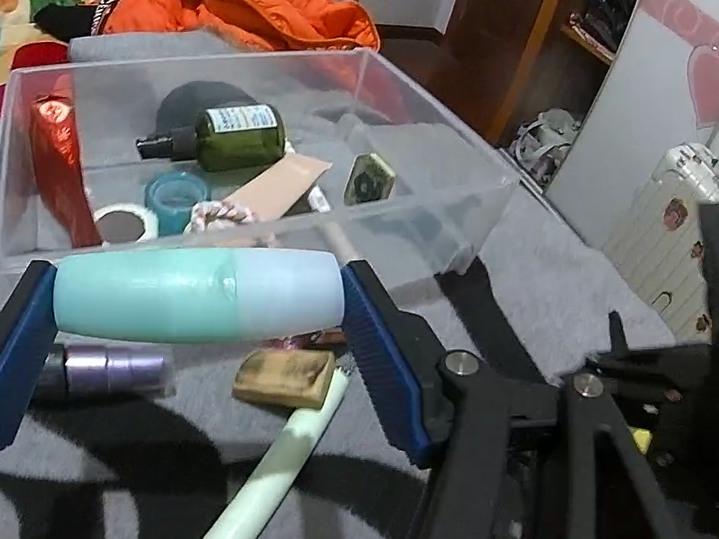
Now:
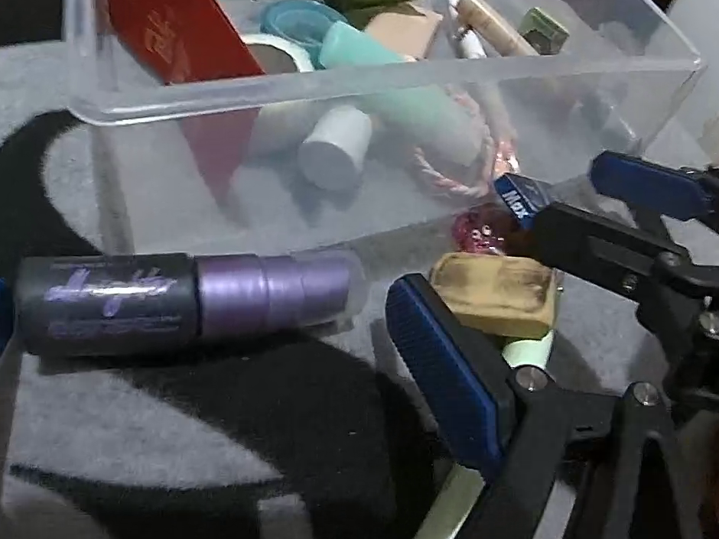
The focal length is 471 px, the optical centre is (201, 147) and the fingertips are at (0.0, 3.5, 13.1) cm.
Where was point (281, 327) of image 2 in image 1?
[121, 390]
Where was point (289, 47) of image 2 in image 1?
[145, 214]
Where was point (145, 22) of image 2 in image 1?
[54, 191]
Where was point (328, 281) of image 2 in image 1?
[147, 365]
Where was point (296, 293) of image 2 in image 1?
[125, 371]
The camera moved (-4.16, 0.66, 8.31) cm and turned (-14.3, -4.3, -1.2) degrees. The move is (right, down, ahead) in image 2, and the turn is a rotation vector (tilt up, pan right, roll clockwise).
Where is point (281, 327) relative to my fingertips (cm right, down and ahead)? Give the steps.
Same point in image 1: (121, 390)
Lens distortion: too large to triangulate
Depth by eye ≈ 11.2 cm
Right of the camera ≈ 2.0 cm
Down from the camera ≈ 4.6 cm
Offset = (right, down, depth) − fingertips = (2.0, 4.6, 11.2) − (0.0, 3.5, 13.1) = (2.0, 1.1, -1.9) cm
Would the fingertips close on that exact spot? maybe
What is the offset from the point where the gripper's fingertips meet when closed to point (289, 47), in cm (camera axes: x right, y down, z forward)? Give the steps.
Same point in image 1: (145, 214)
Lens distortion: small
With the camera's turn undone = (145, 214) rotated by (14.3, 4.3, 1.2) degrees = (181, 95)
Shift in x = 181 − 289 = -108 px
Pixels from centre = 181 − 201 = -20 px
Depth = (focal length × move right − pixels from centre × move ahead) ÷ shift = (471 × (-4.16) − (-20) × 8.31) ÷ (-108) = (-1959.36 − (-166.2)) ÷ (-108) = -1793.16 ÷ (-108) = 16.6 cm
Right of the camera = (x − centre x) × depth ÷ focal length = (289 − 201) × 16.6 ÷ 471 = 3.1 cm
Down from the camera = (y − centre y) × depth ÷ focal length = (47 − 147) × 16.6 ÷ 471 = -3.5 cm
Offset = (right, down, depth) − fingertips = (3.1, -3.5, 16.6) − (0.0, 3.5, 13.1) = (3.1, -7.0, 3.5) cm
Would the fingertips close on that exact spot? no
